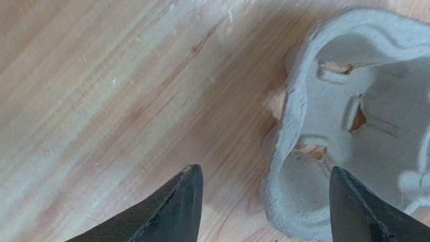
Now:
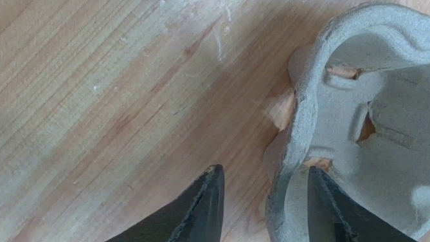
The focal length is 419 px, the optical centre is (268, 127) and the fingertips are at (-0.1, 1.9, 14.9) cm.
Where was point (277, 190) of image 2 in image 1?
[270, 172]
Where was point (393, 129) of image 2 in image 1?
[381, 120]
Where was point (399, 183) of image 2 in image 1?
[387, 168]
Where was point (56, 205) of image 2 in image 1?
[80, 183]
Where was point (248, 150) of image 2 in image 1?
[249, 138]
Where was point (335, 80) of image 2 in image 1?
[328, 74]
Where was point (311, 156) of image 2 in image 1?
[306, 143]
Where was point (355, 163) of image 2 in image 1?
[348, 151]
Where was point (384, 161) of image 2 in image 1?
[373, 149]
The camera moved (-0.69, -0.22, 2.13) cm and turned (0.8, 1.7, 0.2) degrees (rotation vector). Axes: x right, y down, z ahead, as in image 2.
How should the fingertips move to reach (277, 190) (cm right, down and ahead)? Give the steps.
Match in image 1: (270, 172)
Lens distortion: small
Corrected for the turn = (270, 172) rotated by (-0.8, -1.7, -0.2) degrees = (258, 178)
Disparity in x = 258 - 277 = -19 px
Pixels from centre = 258 - 268 = -10 px
Depth = (focal length · move right - pixels from centre · move ahead) / disparity = (419 · (-0.69) - (-10) · 2.13) / (-19) = (-289.11 - (-21.3)) / (-19) = -267.81 / (-19) = 14.1 cm
Right of the camera = (x - centre x) · depth / focal length = (277 - 268) · 14.1 / 419 = 0.3 cm
Down from the camera = (y - centre y) · depth / focal length = (190 - 127) · 14.1 / 419 = 2.1 cm
From the fingertips = (right, down, depth) - fingertips = (0.3, 2.1, 14.1) - (-0.1, 1.9, 14.9) = (0.4, 0.2, -0.8) cm
Between the fingers? yes
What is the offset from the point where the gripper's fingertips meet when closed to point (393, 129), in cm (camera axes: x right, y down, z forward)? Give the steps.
Match in image 1: (381, 120)
Lens distortion: small
Corrected for the turn = (381, 120) rotated by (-0.8, -1.7, -0.2) degrees = (368, 126)
Disparity in x = 368 - 393 = -25 px
Pixels from centre = 368 - 268 = 100 px
Depth = (focal length · move right - pixels from centre · move ahead) / disparity = (419 · (-0.69) - 100 · 2.13) / (-25) = (-289.11 - 213) / (-25) = -502.11 / (-25) = 20.1 cm
Right of the camera = (x - centre x) · depth / focal length = (393 - 268) · 20.1 / 419 = 6.0 cm
Down from the camera = (y - centre y) · depth / focal length = (129 - 127) · 20.1 / 419 = 0.1 cm
From the fingertips = (right, down, depth) - fingertips = (6.0, 0.1, 20.1) - (-0.1, 1.9, 14.9) = (6.1, -1.8, 5.2) cm
Between the fingers? no
